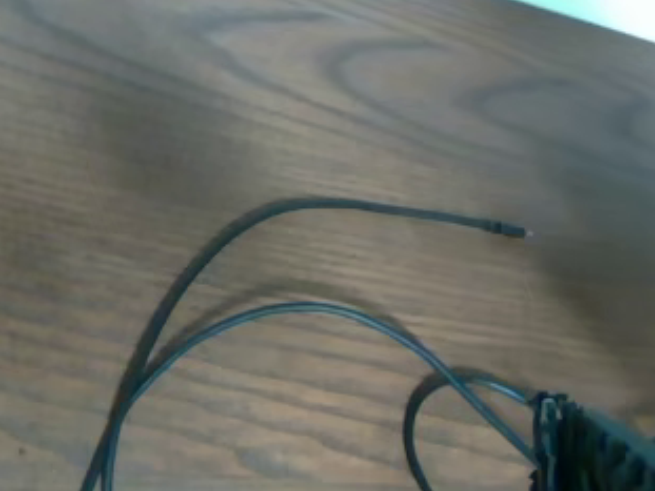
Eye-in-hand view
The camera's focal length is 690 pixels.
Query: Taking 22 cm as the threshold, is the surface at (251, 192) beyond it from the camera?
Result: Yes.
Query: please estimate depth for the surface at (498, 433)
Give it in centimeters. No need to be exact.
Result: 40
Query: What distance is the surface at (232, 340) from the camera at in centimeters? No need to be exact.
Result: 34
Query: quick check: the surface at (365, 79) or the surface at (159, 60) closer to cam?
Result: surface at (159, 60)
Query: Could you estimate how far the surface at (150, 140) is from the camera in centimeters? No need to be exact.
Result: 36
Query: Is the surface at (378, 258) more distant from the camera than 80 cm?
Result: No.
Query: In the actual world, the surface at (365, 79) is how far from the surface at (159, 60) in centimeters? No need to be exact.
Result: 14
